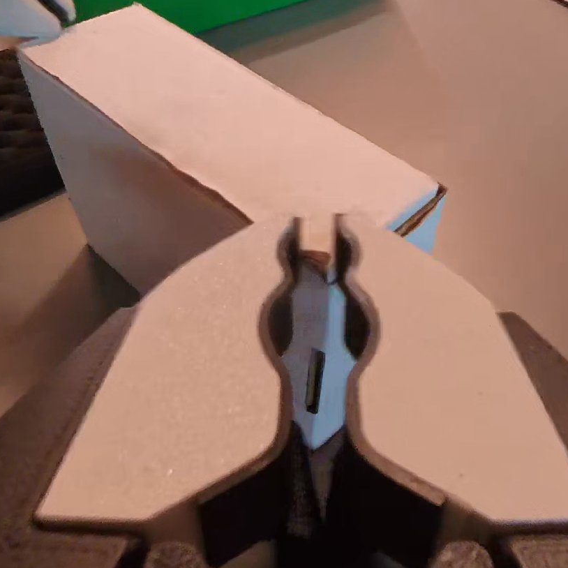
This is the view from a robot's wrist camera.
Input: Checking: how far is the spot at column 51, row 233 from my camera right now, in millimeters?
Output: 292 mm
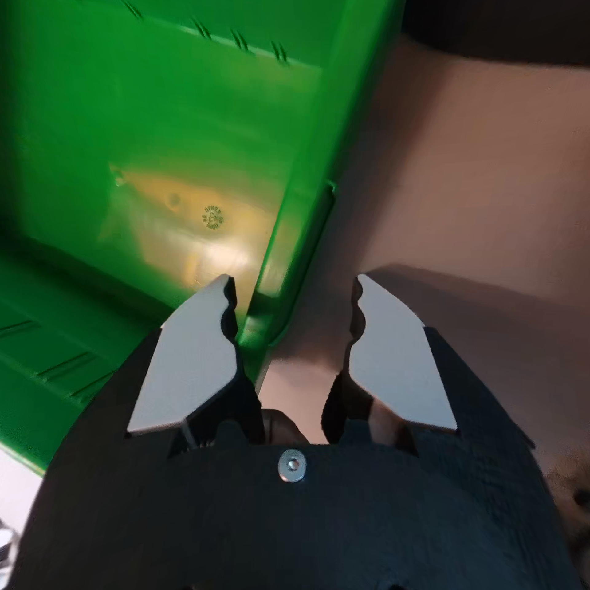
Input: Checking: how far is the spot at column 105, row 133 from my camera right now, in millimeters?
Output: 169 mm
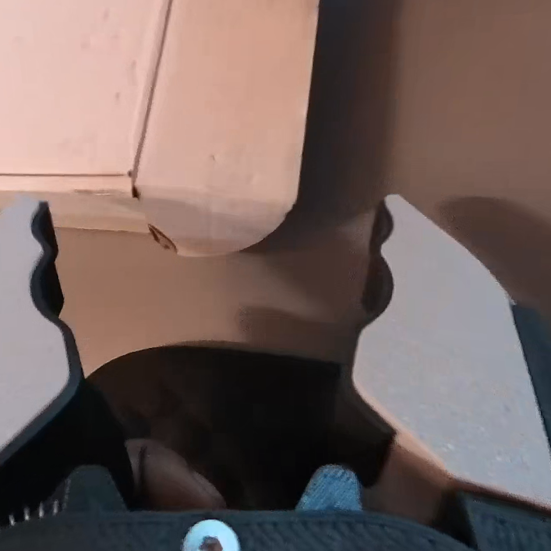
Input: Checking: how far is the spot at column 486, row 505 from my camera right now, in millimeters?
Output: 65 mm
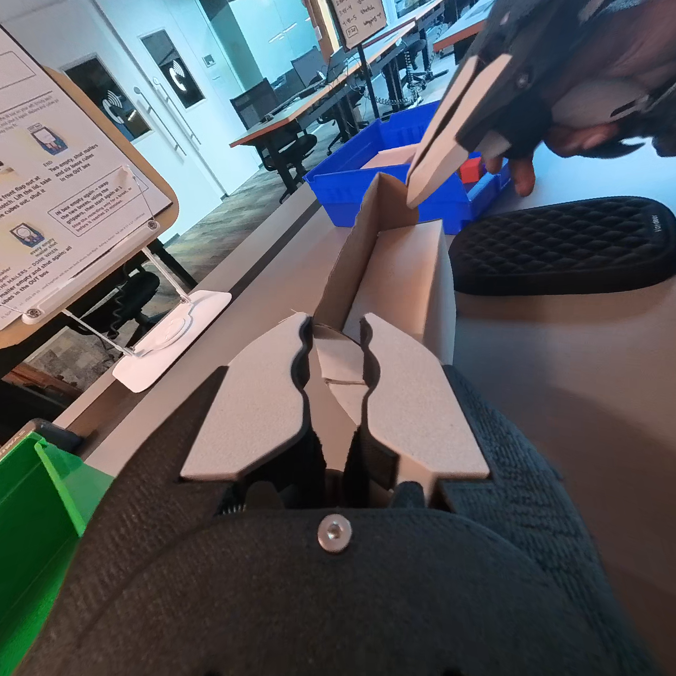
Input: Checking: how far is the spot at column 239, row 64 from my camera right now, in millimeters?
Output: 4486 mm
